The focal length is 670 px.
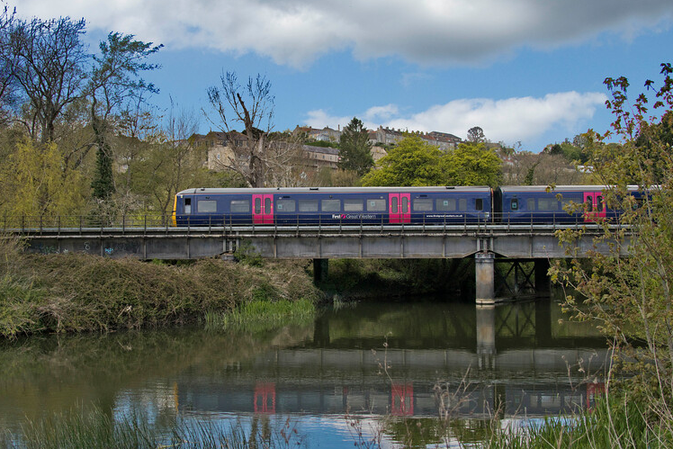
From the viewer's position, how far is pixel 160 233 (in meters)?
33.8

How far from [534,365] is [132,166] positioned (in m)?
39.1

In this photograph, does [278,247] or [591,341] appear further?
[278,247]

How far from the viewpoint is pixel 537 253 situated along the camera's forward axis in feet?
108

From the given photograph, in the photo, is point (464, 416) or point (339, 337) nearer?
point (464, 416)

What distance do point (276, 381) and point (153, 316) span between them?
11.4 m

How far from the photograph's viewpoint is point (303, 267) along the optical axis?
3971cm

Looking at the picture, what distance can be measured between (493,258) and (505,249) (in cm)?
86

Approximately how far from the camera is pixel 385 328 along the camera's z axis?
27553 millimetres

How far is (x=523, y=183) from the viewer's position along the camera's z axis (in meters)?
66.2

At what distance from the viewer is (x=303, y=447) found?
10.9 meters

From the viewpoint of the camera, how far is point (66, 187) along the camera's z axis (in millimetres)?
41080

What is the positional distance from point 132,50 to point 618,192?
1694 inches

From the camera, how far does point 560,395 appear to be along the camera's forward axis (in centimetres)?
1445

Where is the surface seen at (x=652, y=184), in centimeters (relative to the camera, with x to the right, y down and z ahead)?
(433, -54, 926)

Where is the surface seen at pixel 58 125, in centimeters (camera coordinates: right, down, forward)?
(-1914, -680, 4617)

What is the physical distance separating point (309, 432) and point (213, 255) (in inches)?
897

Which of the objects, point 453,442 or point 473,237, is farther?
point 473,237

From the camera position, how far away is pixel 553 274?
28.7ft

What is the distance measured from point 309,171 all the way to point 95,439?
63.6m

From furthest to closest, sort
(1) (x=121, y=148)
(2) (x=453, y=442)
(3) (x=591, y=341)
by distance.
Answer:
(1) (x=121, y=148), (3) (x=591, y=341), (2) (x=453, y=442)

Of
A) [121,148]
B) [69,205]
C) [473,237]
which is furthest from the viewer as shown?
[121,148]

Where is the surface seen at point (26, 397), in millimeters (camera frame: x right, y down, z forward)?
(-6896, 3844, 14876)
